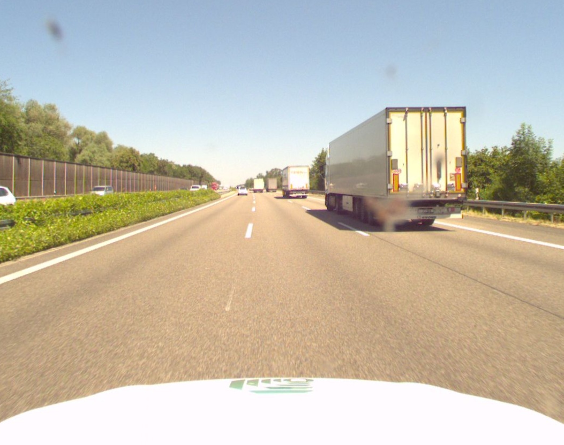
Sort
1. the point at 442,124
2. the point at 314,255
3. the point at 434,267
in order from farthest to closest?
the point at 442,124 → the point at 314,255 → the point at 434,267

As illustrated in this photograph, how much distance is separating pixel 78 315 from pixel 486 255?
27.5 ft

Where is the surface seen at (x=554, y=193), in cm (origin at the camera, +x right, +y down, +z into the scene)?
(1204, -131, 2352)

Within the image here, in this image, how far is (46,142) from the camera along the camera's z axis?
2904 inches

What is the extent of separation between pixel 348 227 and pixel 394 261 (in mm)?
8762

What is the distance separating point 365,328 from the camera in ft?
18.8

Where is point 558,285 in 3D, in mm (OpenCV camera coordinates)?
(4042, 894, 7879)

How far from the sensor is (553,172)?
76.5 feet

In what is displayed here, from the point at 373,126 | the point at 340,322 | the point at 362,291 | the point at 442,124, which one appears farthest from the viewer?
the point at 373,126

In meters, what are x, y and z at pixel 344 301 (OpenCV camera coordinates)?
(0.80, 1.02, 6.99)

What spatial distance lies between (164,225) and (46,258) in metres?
9.86

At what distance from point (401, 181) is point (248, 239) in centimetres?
496

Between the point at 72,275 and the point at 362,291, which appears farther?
the point at 72,275

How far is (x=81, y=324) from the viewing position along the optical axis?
233 inches

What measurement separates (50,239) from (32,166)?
5362 centimetres

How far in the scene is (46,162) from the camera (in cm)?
6489

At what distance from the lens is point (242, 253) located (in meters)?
12.1

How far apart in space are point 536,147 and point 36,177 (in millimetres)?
56033

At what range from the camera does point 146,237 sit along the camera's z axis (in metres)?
16.5

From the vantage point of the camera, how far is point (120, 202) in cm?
2450

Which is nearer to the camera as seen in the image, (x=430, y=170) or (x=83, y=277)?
(x=83, y=277)

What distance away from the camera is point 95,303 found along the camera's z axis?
23.0 feet

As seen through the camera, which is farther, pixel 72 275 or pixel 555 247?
pixel 555 247
